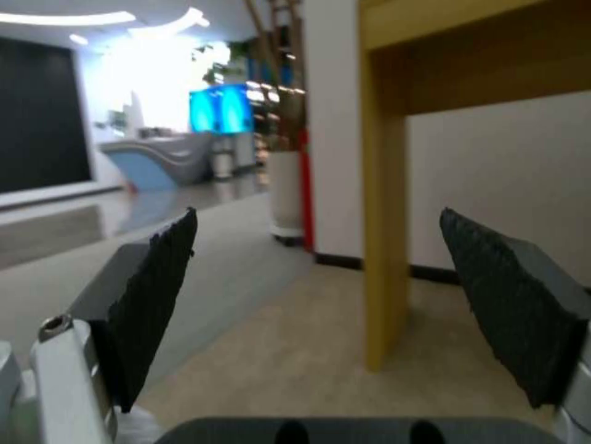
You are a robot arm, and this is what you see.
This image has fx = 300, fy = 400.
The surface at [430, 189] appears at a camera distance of 129.7 cm.
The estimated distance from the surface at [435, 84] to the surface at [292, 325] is 80.5 cm.
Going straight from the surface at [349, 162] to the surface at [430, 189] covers 39.5 cm.
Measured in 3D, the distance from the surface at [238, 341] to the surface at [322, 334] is 29.9 cm.
